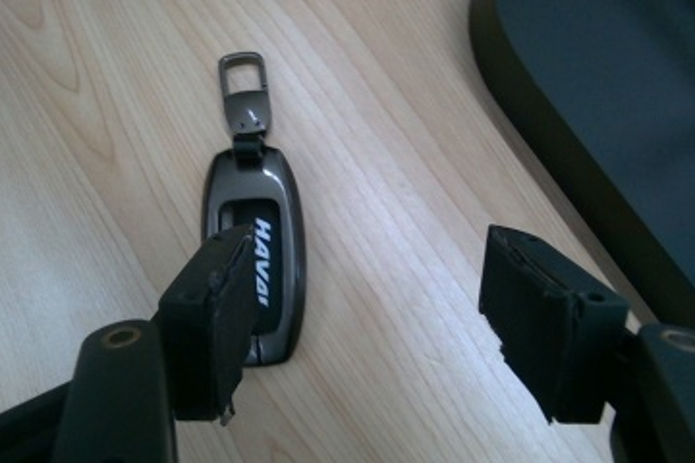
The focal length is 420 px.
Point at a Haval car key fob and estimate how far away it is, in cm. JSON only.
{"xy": [250, 195], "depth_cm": 16.6}
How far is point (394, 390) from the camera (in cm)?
17.2
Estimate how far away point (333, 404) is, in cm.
17.1
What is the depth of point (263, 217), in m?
0.166
